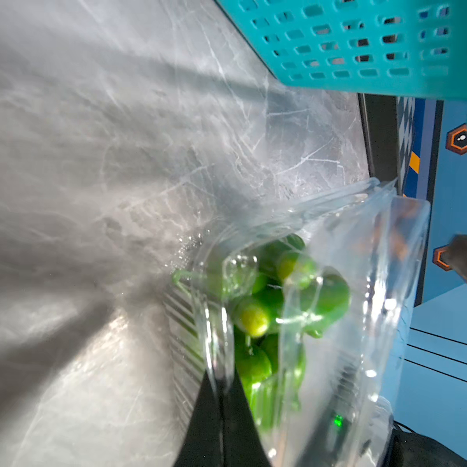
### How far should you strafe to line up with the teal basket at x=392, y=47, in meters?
0.071 meters right, approximately.

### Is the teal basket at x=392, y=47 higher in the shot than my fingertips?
Yes.

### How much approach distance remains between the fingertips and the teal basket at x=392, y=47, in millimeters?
It's 68 millimeters.

